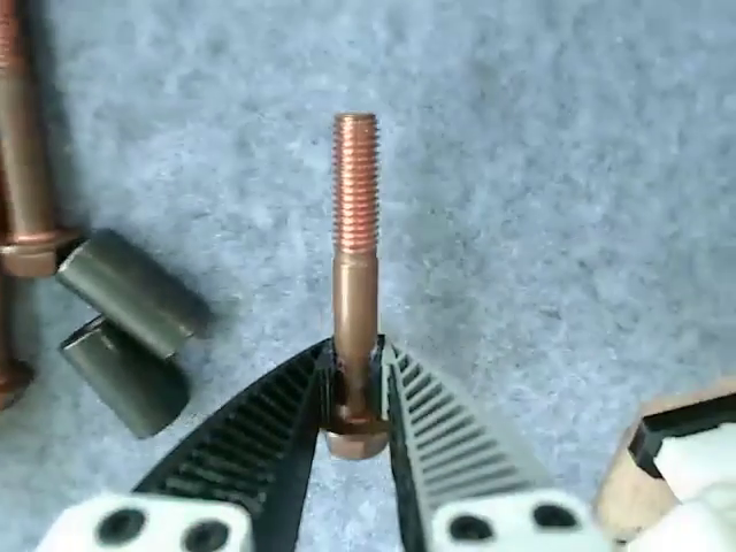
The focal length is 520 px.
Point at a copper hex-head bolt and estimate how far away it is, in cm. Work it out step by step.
Position in the image: (363, 439)
Edges: (357, 113), (357, 458)
Apparent span = 458 − 113 = 345 px
Physical span ≈ 7.5 cm
Distance = focal length × physical span ÷ apparent span = 520 × 7.5 ÷ 345 = 11.3 cm
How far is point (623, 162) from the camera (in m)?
0.122
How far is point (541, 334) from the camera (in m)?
0.139
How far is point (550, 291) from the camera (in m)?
0.134
